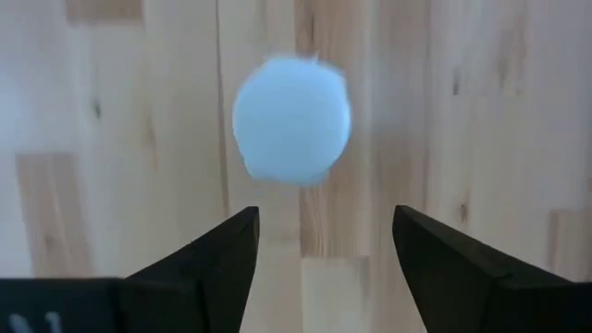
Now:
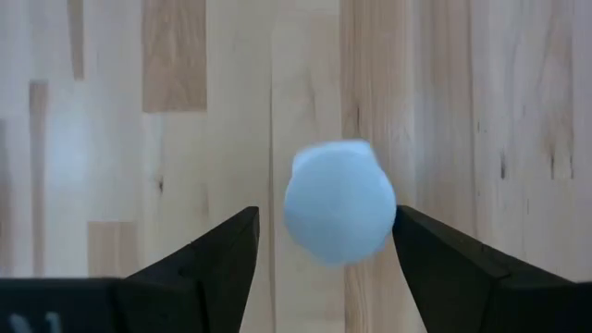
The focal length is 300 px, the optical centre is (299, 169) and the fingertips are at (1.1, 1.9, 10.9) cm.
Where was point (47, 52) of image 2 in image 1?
out of view
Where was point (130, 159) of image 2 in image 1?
[58, 80]
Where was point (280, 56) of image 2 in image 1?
out of view
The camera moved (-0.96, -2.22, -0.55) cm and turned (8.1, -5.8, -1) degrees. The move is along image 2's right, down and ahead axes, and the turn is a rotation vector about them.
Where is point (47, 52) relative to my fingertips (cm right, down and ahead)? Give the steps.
Match in image 1: out of view, so can't triangulate
Estimated depth: about 21.0 cm
Right of the camera: about -17.9 cm
Down from the camera: about -8.3 cm
Offset = (right, down, depth) - fingertips = (-17.9, -8.3, 21.0) - (1.1, 1.9, 10.9) = (-19.0, -10.2, 10.1) cm
Between the fingers? no
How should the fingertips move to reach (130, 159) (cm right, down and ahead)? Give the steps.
Match in image 1: (58, 80)
Lens distortion: small
Corrected for the turn = (58, 80) rotated by (-8.1, 5.8, 1) degrees = (112, 126)
Shift in y = 126 - 159 = -33 px
Pixels from centre = 126 - 169 = -43 px
Depth = (focal length * move down - pixels from centre * move ahead) / shift = (300 * (-2.22) - (-43) * (-0.55)) / (-33) = (-666 - 23.65) / (-33) = -689.65 / (-33) = 20.9 cm
Right of the camera = (x - centre x) * depth / focal length = (130 - 299) * 20.9 / 300 = -11.8 cm
Down from the camera = (y - centre y) * depth / focal length = (159 - 169) * 20.9 / 300 = -0.7 cm
Offset = (right, down, depth) - fingertips = (-11.8, -0.7, 20.9) - (1.1, 1.9, 10.9) = (-12.9, -2.6, 10.0) cm
Between the fingers? no
